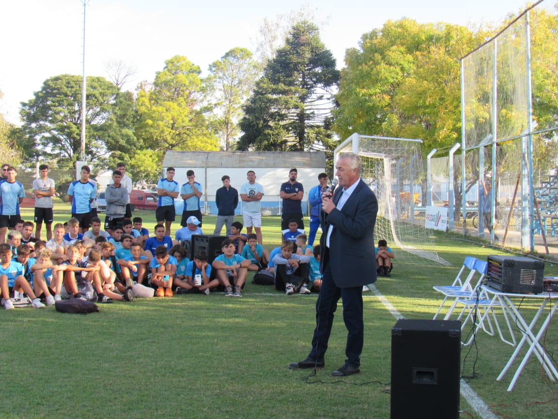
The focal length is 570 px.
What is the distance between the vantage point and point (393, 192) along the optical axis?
1703 centimetres

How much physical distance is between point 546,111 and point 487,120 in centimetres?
374

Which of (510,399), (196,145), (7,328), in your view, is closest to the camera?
(510,399)

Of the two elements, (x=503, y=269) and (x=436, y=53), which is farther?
(x=436, y=53)

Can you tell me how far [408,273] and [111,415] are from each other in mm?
8433

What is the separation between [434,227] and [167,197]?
14.2m

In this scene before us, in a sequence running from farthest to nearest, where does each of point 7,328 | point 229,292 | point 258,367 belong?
point 229,292, point 7,328, point 258,367

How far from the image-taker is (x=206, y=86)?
184 feet

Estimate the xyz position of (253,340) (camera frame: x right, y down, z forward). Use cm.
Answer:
(-28, 142, 618)

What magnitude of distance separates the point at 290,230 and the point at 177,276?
2746 mm

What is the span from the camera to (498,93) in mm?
16688

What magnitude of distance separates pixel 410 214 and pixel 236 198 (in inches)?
312

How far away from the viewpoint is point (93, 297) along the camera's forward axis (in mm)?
8414

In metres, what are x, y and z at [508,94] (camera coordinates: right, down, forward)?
(6.39, -3.19, 15.82)

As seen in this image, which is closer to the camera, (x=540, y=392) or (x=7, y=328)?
(x=540, y=392)

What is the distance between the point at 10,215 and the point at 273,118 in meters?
36.6

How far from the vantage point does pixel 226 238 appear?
9641 millimetres

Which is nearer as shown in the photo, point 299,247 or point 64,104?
point 299,247

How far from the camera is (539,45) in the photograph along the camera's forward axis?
45.8 feet

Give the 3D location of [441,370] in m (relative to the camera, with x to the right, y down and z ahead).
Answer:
(1.03, 1.02, 3.60)

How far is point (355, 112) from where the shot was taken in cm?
3391

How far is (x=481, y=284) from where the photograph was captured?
17.5ft

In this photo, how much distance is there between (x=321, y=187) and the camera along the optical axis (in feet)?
39.2
